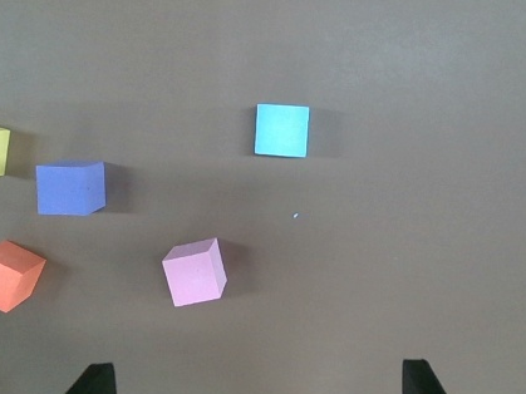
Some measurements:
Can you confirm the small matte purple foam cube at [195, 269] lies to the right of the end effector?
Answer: No
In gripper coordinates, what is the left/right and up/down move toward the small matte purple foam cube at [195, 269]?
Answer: Left: 10.2 centimeters, down: 8.2 centimeters
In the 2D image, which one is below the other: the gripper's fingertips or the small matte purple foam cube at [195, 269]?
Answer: The gripper's fingertips
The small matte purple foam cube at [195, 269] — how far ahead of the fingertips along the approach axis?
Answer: About 42.0 centimeters
